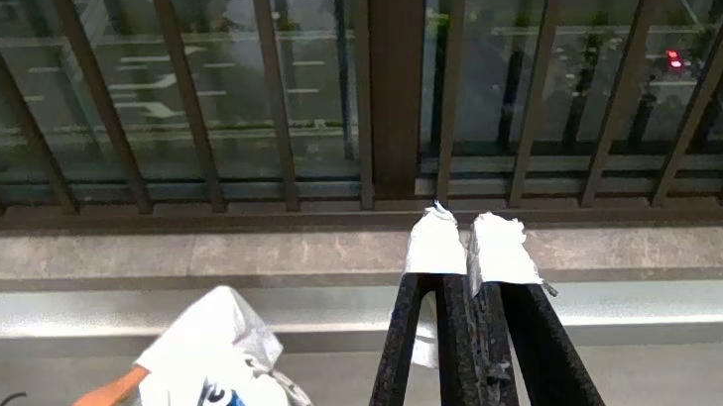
From the viewpoint of this photo, the surface at (209, 116) is 104.8 centimetres away.
The estimated depth of the surface at (661, 392) from the camera is 117.4 centimetres.
From the viewpoint of this photo, the surface at (406, 210) is 111.3 centimetres away.
The depth of the surface at (239, 205) is 113.3 centimetres.
The depth of the surface at (371, 218) is 111.9 centimetres.
